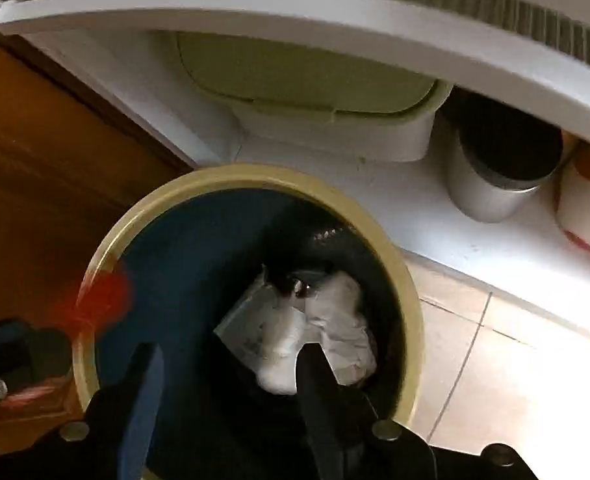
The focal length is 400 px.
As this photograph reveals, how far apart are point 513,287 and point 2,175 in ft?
1.555

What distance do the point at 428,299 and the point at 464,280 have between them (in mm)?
45

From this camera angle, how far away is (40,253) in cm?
30.2

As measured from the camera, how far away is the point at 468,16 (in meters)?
0.077

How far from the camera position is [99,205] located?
34.6 centimetres

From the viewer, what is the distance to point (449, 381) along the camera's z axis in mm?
390

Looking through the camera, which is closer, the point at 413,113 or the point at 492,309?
the point at 413,113

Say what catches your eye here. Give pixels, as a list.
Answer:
- bin (399,281)

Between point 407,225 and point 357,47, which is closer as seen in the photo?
point 357,47

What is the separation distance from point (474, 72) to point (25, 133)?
0.294m

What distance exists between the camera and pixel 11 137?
9.16 inches

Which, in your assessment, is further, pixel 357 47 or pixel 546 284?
pixel 546 284

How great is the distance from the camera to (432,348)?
0.400 metres

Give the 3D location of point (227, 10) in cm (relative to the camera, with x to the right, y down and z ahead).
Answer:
(-1.6, -6.3, 9.5)

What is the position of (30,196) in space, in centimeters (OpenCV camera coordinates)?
(-21.2, -3.8, 27.1)

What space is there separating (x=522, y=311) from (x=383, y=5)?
1.315ft

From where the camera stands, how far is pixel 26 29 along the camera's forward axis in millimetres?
131

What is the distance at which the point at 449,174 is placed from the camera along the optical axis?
0.355 m
